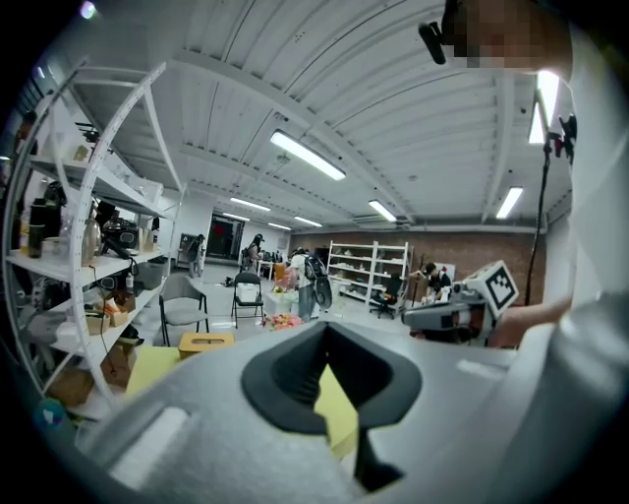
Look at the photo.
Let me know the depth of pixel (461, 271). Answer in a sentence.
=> Its depth is about 3.13 m.
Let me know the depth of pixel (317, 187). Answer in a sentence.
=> Its depth is about 3.46 m.
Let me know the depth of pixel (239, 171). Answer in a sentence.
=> Its depth is about 2.60 m.
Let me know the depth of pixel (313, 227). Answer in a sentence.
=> Its depth is about 5.78 m.
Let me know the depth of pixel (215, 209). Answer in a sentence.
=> Its depth is about 4.17 m.
